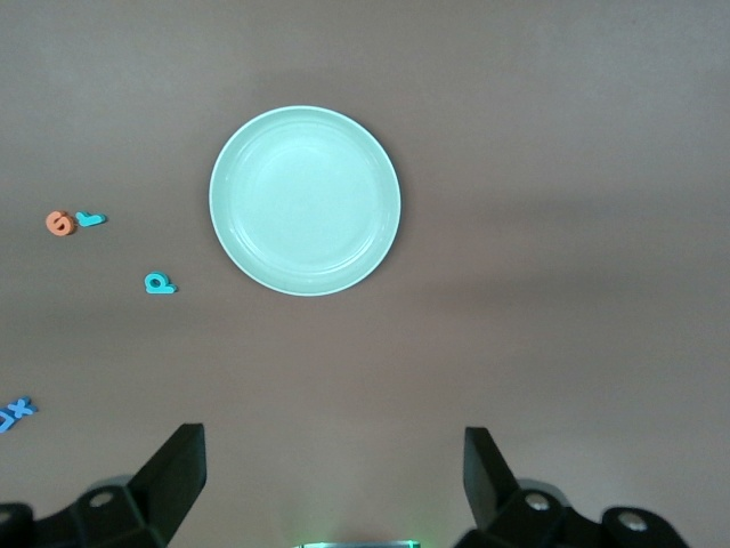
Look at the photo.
Q: How much approach distance remains between the fingertips and the pale green plate at (305, 201) in inches? Use a full sentence.
A: For the fingertips to be even with the pale green plate at (305, 201), the arm must advance 12.9 in.
Q: Where do I need to move, side to side and up and down, to be pointing at the pale green plate at (305, 201) in inches? Use a full sentence.
A: Lining the jaws up with the pale green plate at (305, 201) requires a translation of 2.1 in to the left and 4.0 in up.
